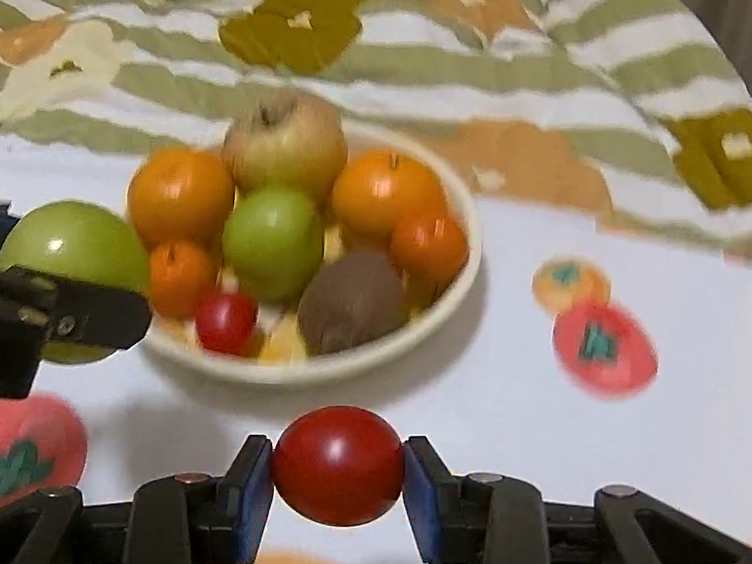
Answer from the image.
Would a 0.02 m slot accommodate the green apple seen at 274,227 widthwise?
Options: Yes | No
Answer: No
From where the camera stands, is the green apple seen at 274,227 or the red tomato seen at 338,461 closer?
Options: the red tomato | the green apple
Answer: the red tomato
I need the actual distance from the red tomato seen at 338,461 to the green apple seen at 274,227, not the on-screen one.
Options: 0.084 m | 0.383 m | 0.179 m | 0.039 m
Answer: 0.179 m
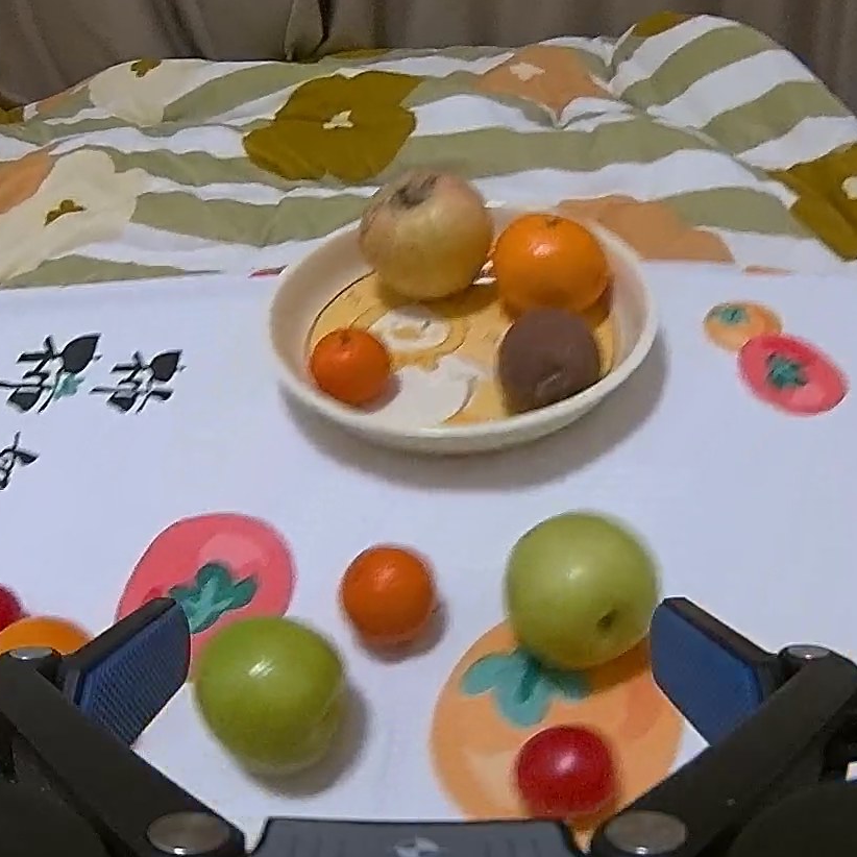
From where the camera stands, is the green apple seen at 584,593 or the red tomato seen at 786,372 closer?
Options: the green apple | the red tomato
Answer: the green apple
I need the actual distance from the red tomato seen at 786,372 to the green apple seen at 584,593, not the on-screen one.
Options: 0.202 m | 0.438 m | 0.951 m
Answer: 0.202 m
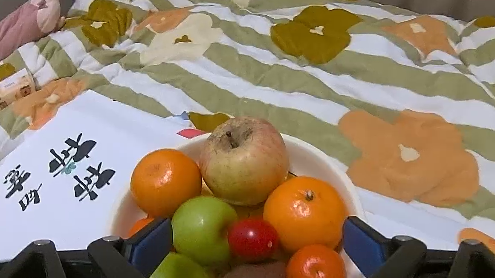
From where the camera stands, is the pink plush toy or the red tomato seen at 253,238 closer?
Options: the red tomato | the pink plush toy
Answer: the red tomato
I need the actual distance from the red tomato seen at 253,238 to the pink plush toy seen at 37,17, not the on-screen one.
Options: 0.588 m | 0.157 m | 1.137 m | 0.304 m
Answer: 1.137 m
